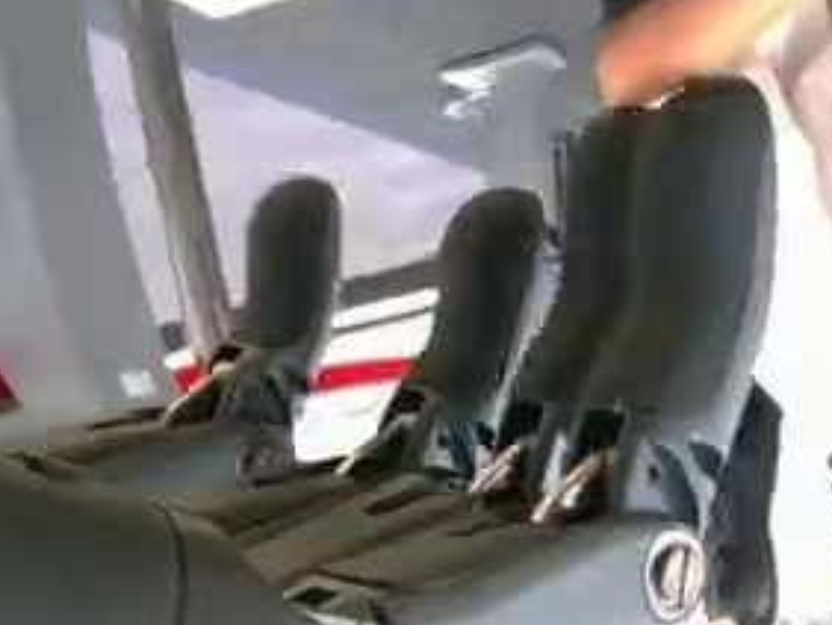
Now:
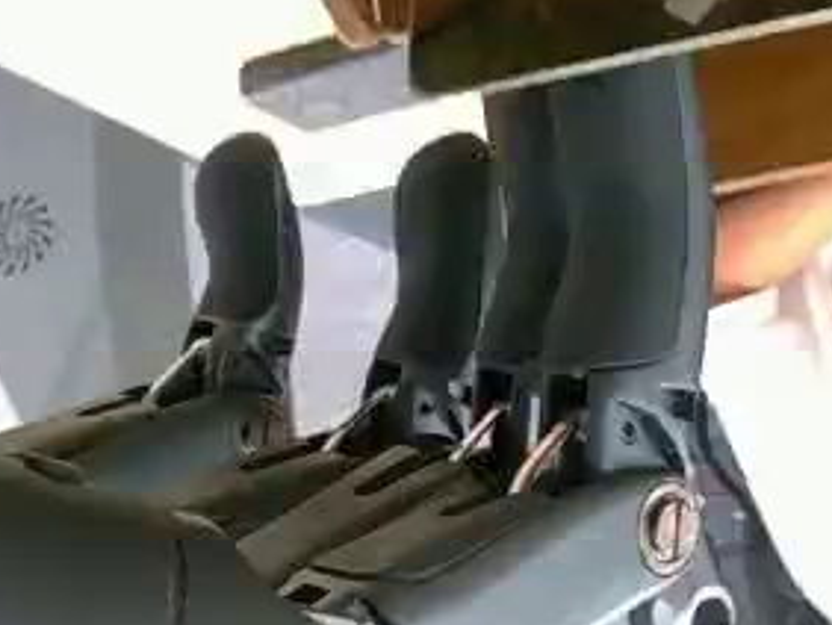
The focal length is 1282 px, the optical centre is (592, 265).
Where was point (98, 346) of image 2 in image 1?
[16, 206]
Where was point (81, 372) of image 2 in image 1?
[3, 241]
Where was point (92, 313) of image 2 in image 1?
[7, 170]
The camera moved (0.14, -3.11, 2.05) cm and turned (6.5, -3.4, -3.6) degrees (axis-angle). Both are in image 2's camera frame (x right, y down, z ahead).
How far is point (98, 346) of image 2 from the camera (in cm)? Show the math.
In image 1: (16, 206)
Lens distortion: small
Corrected for the turn = (16, 206) rotated by (-6.5, 3.4, 3.6) degrees = (106, 318)
Shift in y = 318 - 346 = -28 px
Pixels from centre = 318 - 265 = 53 px
Depth = (focal length × move down - pixels from centre × move ahead) / shift = (1282 × (-3.11) - 53 × 2.05) / (-28) = (-3987.02 - 108.65) / (-28) = -4095.67 / (-28) = 146.3 cm
